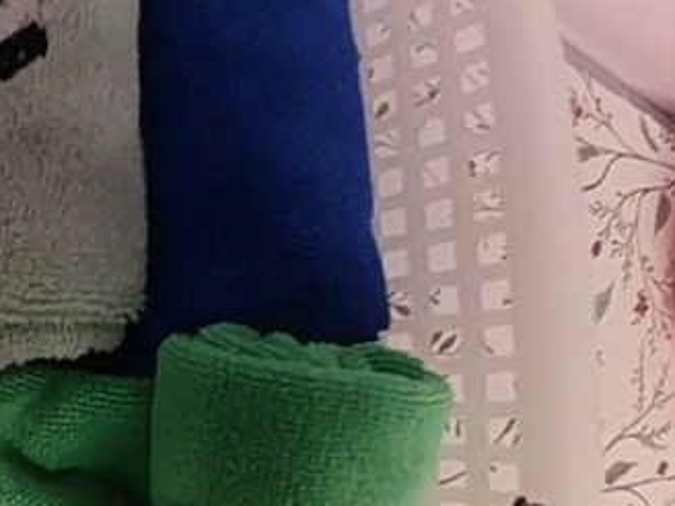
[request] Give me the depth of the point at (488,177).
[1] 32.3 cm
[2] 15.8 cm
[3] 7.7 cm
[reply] 2
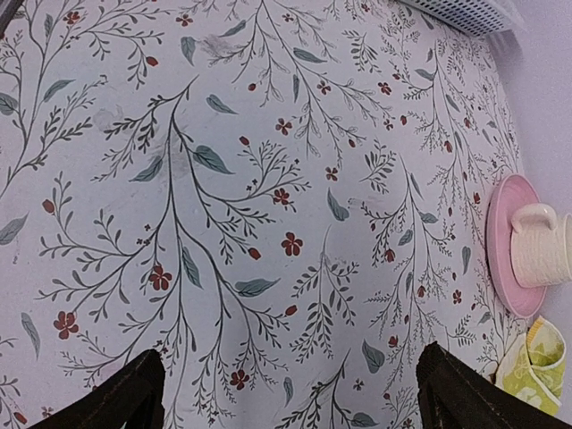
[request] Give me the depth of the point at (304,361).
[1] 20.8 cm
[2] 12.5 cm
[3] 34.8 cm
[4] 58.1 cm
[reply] 1
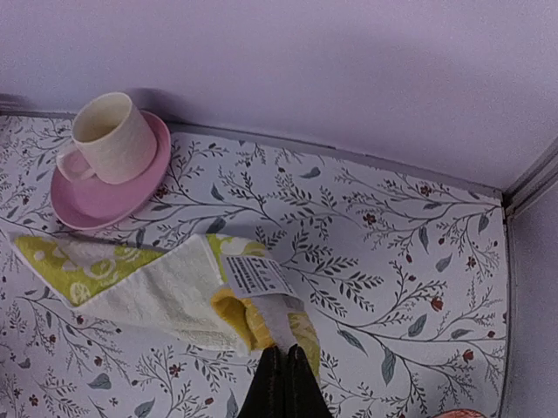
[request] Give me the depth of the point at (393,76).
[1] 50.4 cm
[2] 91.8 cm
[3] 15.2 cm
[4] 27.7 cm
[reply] 4
